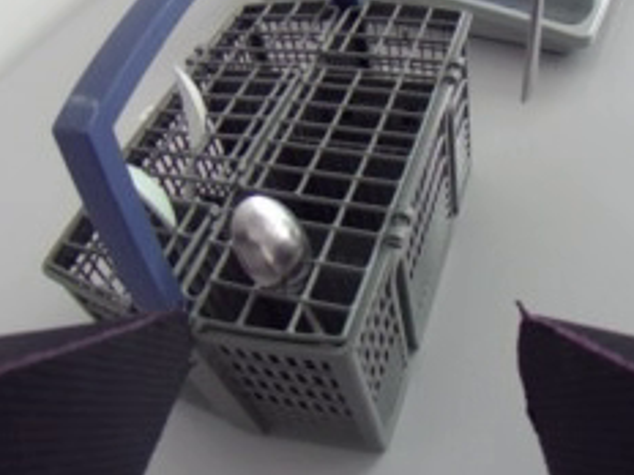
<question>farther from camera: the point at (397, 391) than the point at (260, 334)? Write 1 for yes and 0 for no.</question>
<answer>1</answer>
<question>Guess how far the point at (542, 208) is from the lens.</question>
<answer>37 centimeters</answer>
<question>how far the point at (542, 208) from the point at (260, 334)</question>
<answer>23 centimeters</answer>
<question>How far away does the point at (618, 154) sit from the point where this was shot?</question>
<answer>39 centimeters</answer>
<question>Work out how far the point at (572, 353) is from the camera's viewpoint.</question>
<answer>8 centimeters</answer>
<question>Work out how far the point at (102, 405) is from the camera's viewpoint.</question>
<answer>8 centimeters</answer>
